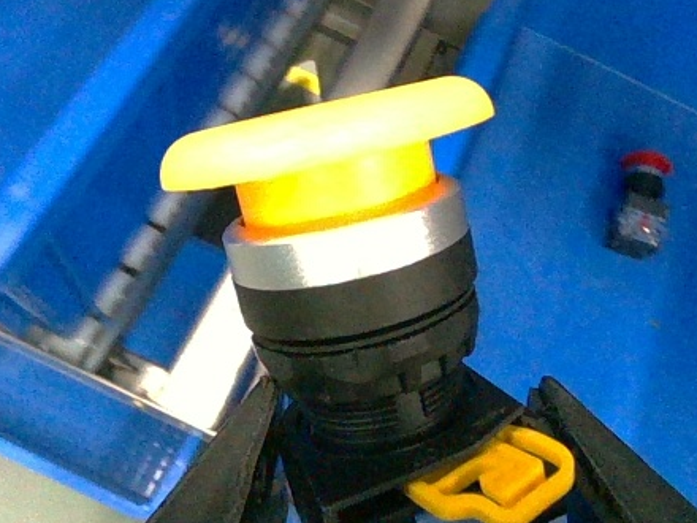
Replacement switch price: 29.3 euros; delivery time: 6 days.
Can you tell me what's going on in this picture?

A dark gripper holds a push-button-like part with a yellow mushroom-shaped top and a silver ring, above a blue surface where a smaller red-topped part sits off to the right.

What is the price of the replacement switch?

The replacement switch costs 29.3 euros.

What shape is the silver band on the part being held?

It is a round ring.

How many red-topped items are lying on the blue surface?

Just one.

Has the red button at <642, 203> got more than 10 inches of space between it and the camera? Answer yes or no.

yes

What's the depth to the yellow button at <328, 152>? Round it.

3 inches

